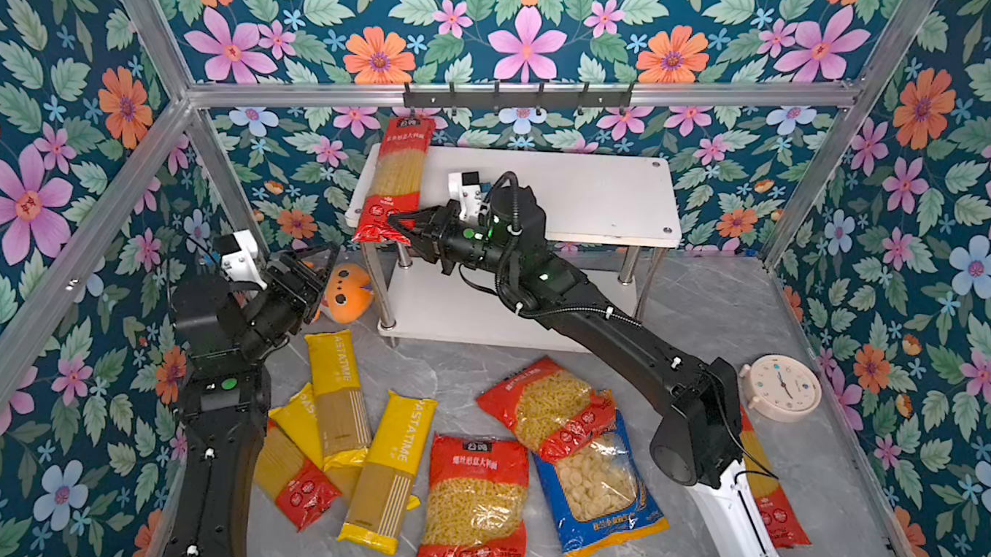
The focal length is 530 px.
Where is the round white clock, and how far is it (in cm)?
(780, 388), 98.3 cm
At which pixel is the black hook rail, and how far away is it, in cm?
(451, 98), 94.2 cm
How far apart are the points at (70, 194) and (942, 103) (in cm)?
126.1
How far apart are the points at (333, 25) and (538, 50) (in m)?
0.339
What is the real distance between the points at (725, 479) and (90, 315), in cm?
87.4
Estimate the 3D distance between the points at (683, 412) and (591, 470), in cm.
37.2
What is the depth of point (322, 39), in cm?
89.0
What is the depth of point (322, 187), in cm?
112.1
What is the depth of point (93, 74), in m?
0.768
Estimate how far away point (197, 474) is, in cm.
48.2
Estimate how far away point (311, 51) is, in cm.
90.4
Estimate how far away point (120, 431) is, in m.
0.833
